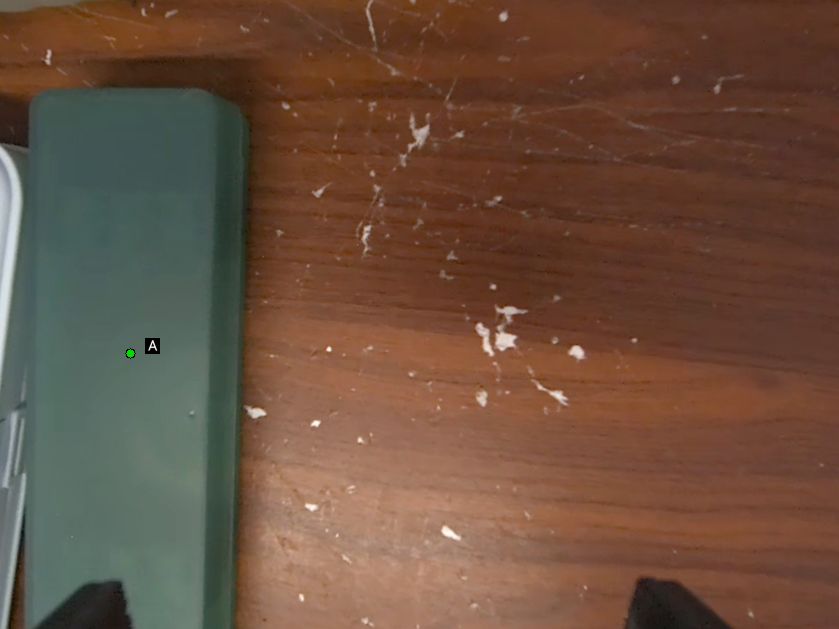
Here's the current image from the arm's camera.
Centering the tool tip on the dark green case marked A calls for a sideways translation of 74 mm to the left.
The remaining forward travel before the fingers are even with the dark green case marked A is 100 mm.
